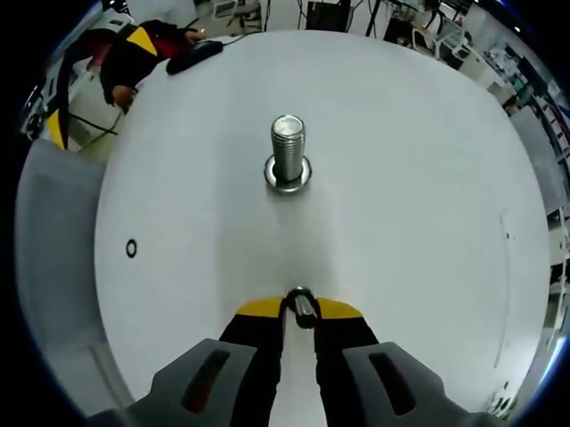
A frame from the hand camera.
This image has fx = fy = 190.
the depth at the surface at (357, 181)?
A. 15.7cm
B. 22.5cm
A
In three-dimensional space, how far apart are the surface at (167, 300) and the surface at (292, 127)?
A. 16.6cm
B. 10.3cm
A
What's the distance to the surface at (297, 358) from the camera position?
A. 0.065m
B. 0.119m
B
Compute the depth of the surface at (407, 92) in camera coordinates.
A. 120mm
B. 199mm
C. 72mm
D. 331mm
B
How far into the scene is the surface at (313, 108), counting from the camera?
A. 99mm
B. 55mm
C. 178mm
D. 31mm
C
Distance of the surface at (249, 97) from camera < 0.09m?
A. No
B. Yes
A
